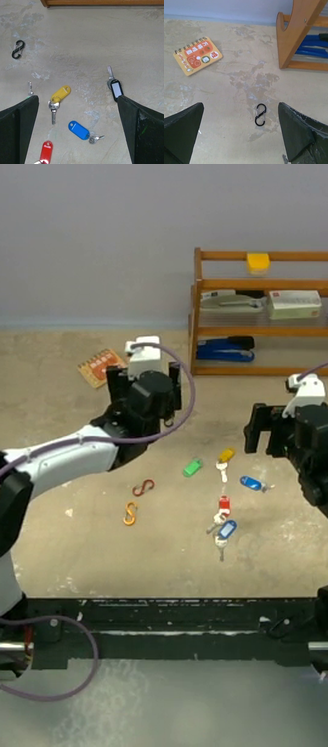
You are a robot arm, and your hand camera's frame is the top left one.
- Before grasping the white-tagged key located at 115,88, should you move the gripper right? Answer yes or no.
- Yes.
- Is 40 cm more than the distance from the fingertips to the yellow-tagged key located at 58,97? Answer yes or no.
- Yes.
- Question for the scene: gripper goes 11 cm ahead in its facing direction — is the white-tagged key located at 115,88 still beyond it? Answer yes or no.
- No.
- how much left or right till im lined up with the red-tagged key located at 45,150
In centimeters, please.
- Left 6.7 cm.
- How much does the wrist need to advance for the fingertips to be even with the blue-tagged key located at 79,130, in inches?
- 0.6 in.
